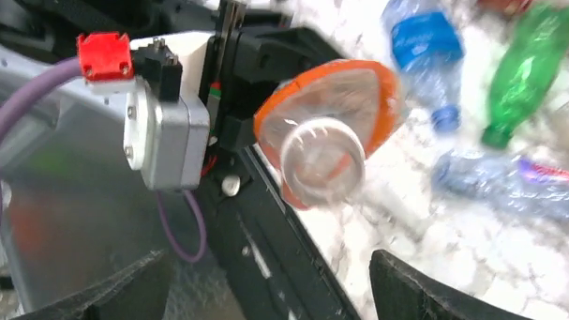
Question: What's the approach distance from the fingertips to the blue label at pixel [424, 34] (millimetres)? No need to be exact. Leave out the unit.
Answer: 382

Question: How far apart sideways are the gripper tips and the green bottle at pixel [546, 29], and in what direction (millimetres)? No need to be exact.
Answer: 290 to the right

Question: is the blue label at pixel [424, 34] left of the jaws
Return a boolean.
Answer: false

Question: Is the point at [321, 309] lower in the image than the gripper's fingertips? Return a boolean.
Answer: true

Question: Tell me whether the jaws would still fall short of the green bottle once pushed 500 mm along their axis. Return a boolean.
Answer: false

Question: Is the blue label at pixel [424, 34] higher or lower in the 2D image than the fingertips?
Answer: higher

